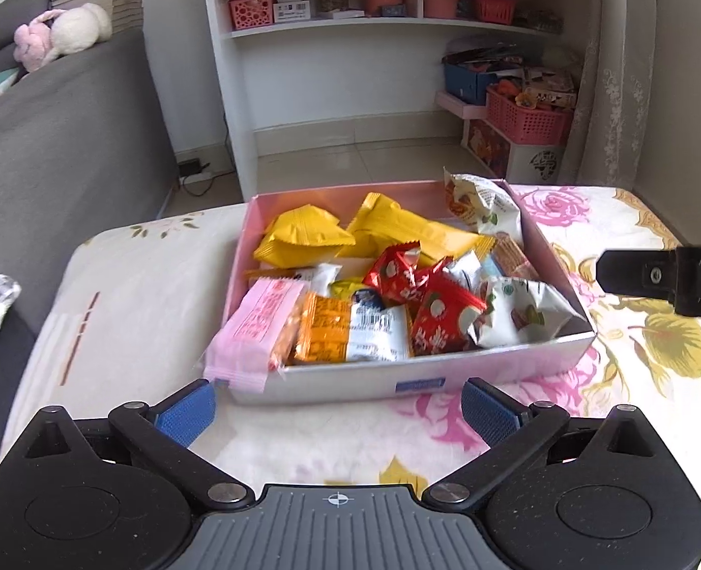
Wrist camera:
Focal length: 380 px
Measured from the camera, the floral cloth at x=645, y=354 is 10.0 in away.
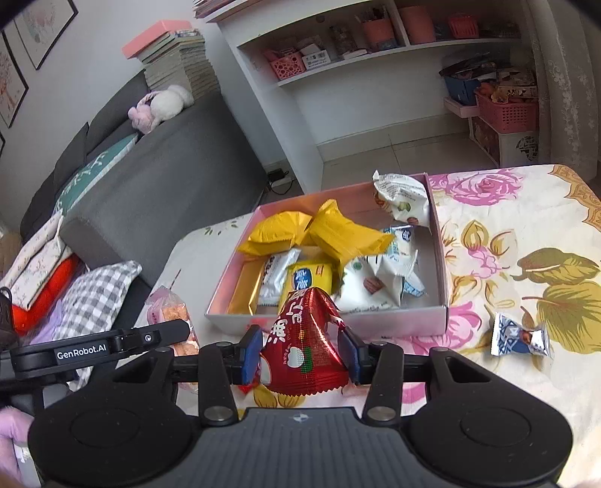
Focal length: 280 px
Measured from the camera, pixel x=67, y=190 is 23.0 in away.
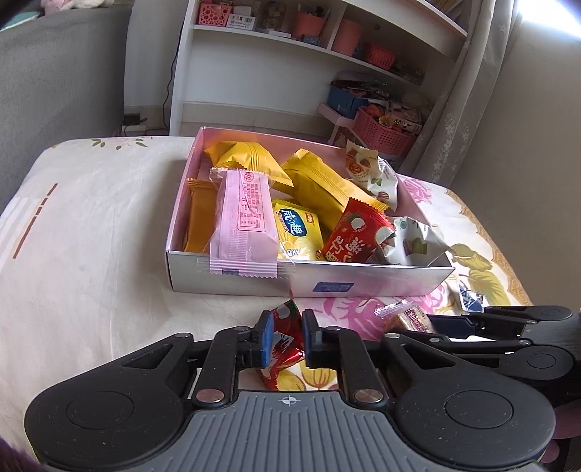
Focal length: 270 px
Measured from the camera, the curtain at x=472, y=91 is 25.2 in away.
